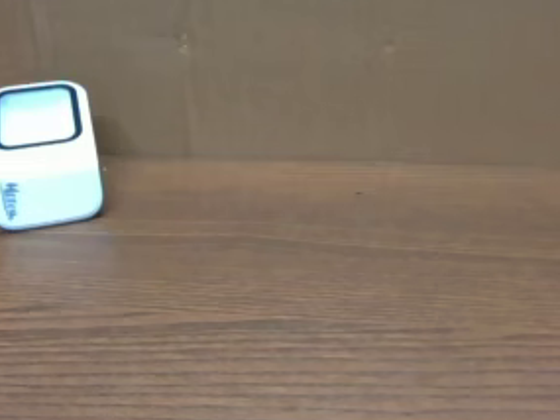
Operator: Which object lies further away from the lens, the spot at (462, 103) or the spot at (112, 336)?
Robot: Looks like the spot at (462, 103).
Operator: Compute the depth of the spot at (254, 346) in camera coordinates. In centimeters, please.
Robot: Looks like 39.1 cm.
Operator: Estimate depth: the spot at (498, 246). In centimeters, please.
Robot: Approximately 48.6 cm.
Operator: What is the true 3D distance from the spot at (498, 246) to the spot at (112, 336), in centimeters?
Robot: The distance is about 28.8 cm.
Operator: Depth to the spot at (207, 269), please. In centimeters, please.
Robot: About 46.7 cm.
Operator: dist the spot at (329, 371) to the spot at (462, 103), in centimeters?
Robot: About 32.8 cm, straight-line.
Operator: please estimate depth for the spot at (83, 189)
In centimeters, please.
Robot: Depth: 52.3 cm.
